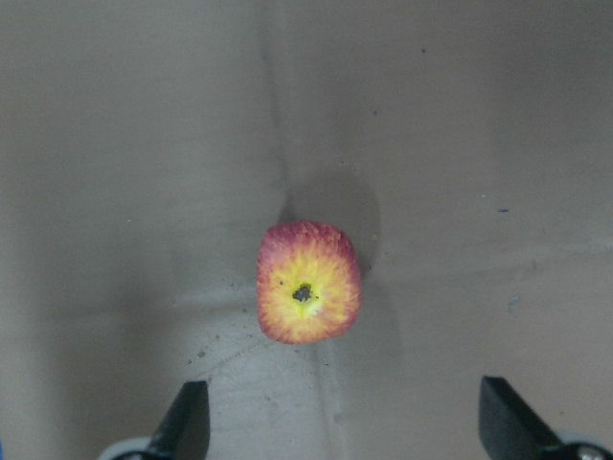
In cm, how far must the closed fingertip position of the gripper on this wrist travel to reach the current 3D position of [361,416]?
14.9

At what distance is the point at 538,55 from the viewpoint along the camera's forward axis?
0.885 feet

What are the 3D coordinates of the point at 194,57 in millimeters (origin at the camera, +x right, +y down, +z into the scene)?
(-70, -107, 275)

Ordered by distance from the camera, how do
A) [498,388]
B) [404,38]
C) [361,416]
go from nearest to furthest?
[498,388]
[404,38]
[361,416]

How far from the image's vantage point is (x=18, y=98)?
0.281 metres

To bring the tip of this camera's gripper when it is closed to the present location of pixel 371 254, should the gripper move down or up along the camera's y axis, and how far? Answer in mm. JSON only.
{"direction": "up", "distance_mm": 43}

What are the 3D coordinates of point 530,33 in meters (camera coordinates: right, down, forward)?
(0.135, -0.120, 0.269)

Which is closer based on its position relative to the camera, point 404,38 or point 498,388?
point 498,388

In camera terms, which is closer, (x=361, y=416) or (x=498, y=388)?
(x=498, y=388)

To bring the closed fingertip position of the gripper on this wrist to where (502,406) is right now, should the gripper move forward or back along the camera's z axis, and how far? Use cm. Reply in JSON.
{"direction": "back", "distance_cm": 3.3}

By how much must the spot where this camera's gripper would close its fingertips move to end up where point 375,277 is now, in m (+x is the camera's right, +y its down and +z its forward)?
(0.031, -0.028, 0.125)

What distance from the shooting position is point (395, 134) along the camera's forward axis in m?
0.276

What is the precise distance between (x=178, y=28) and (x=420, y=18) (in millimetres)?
148

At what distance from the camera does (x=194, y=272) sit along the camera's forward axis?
0.288m

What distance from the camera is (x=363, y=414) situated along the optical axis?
293 mm

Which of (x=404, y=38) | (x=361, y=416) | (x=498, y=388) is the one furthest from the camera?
(x=361, y=416)

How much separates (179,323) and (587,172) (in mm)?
276

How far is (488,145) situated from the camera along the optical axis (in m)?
0.275

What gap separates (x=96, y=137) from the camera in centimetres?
28.2

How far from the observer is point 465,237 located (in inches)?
11.06

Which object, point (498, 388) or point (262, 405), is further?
point (262, 405)

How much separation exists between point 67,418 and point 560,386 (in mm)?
328

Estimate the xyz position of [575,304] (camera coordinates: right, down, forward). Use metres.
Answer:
(0.171, 0.046, 0.283)

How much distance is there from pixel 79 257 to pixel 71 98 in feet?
0.333

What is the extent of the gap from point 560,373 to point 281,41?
276 millimetres

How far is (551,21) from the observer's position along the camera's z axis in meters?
0.268

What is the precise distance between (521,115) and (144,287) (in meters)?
0.262
